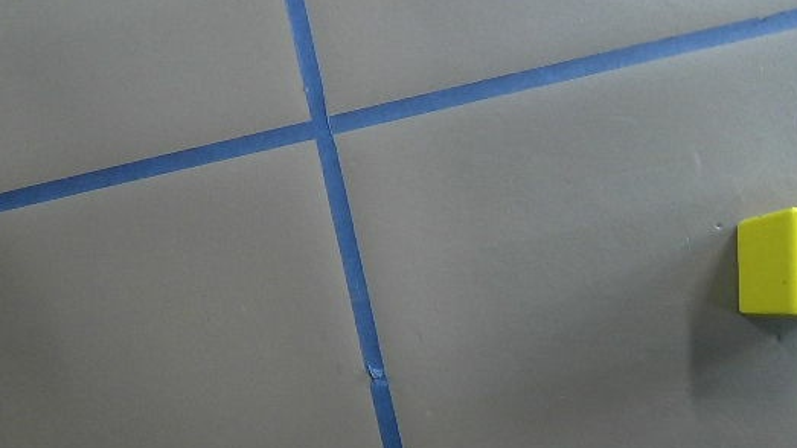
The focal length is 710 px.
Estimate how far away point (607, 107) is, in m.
0.37
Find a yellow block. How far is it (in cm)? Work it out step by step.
Location: (790, 259)
Endpoints: (788, 208), (788, 316)
Size in pixels = 316 - 208 = 108 px
True size ≈ 4.9 cm
Depth = focal length · true size / size in pixels = 710 · 4.9 / 108 = 32.2 cm
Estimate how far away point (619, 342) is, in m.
0.37
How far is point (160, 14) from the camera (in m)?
0.37
